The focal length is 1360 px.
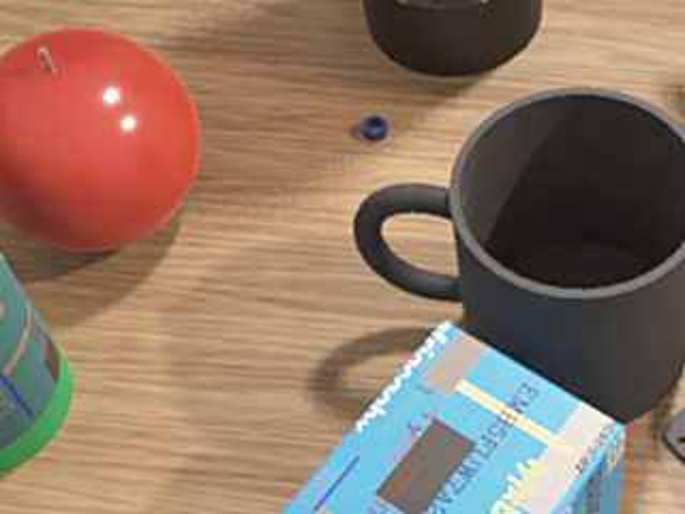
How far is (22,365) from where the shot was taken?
46.7 centimetres

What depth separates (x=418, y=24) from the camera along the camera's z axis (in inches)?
21.58

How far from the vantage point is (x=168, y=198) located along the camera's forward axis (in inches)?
20.04

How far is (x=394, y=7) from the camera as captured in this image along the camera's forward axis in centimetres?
54.7

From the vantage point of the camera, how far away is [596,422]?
387mm

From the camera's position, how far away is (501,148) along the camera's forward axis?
452 millimetres

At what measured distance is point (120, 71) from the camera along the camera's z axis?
49.6 centimetres

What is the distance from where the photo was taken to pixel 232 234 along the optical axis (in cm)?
53.9
